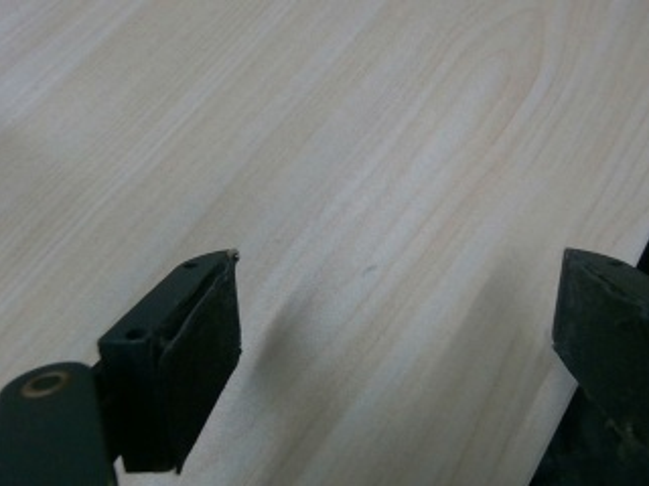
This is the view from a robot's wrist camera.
Query: checking depth order, the surface at <284, 86> or the surface at <410, 361> nearer the camera?
Result: The surface at <410, 361>.
Query: What distance separates the surface at <451, 274> from the camera? I need it in metres.
Result: 0.115 meters.
Query: is the surface at <601, 215> further away than 0.061 meters from cam
Result: Yes.
Query: If you stretched a string from the surface at <82, 329> straight to the surface at <390, 100>, how long would it be? I need it in metres.
Result: 0.112 meters.
Query: From the camera, how far is the surface at <390, 100>? I need it in metres.
Result: 0.139 meters.
Query: Report the depth value at the surface at <82, 329>. I need it in metres.
Result: 0.125 meters.
Query: What's the range from the camera to the surface at <242, 82>? I need it in metres.
Result: 0.151 meters.
